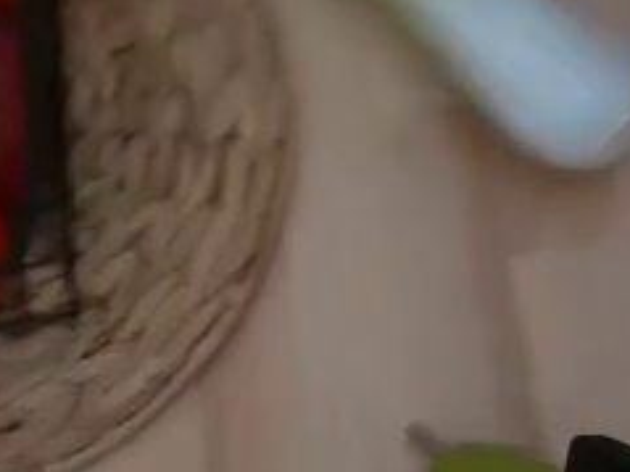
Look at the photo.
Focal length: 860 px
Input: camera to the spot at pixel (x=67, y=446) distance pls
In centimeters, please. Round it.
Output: Approximately 35 cm
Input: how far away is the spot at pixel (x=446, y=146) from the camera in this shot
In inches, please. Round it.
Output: Approximately 16 in
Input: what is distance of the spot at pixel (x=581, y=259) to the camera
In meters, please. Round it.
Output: Approximately 0.38 m
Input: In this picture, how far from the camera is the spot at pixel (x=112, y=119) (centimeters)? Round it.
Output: Approximately 42 cm
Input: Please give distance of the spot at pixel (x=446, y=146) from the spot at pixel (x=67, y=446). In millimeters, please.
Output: Approximately 217 mm
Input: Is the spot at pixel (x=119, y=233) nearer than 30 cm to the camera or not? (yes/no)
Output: No
